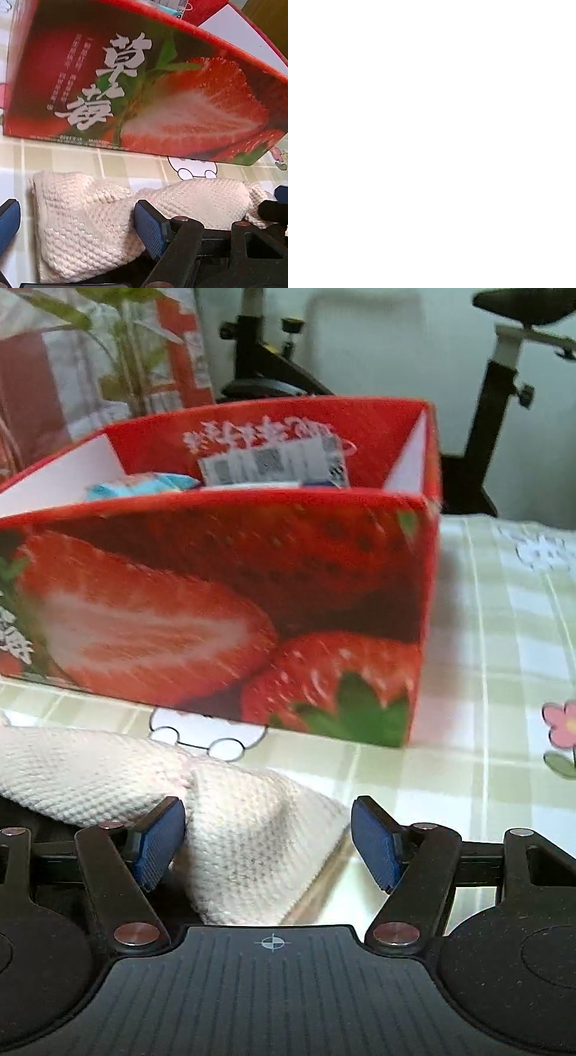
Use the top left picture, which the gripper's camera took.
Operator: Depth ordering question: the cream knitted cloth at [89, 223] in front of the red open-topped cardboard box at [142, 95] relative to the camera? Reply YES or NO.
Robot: YES.
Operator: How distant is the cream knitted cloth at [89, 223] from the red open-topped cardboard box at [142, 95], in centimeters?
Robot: 10.0cm.
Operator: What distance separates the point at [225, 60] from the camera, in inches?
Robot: 7.6in.
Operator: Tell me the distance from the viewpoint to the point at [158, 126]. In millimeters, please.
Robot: 235mm.
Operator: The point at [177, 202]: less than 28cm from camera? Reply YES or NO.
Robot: YES.
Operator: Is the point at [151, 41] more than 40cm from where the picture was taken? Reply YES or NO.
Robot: NO.
